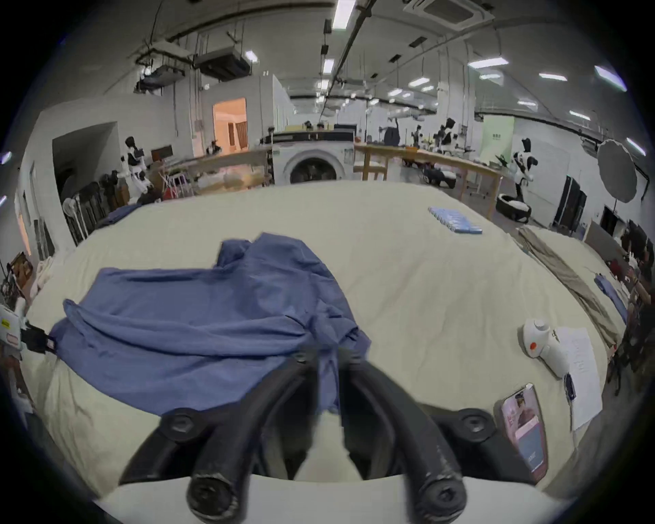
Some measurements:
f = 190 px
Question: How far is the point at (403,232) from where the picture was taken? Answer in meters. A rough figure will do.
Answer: approximately 0.47 meters

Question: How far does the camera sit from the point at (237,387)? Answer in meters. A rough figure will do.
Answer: approximately 0.18 meters

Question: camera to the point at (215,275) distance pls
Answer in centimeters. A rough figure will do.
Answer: approximately 31 centimeters

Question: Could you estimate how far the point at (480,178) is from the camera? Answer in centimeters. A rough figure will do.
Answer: approximately 318 centimeters

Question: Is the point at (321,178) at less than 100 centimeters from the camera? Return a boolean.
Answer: false

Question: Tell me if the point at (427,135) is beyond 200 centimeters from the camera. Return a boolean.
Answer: true

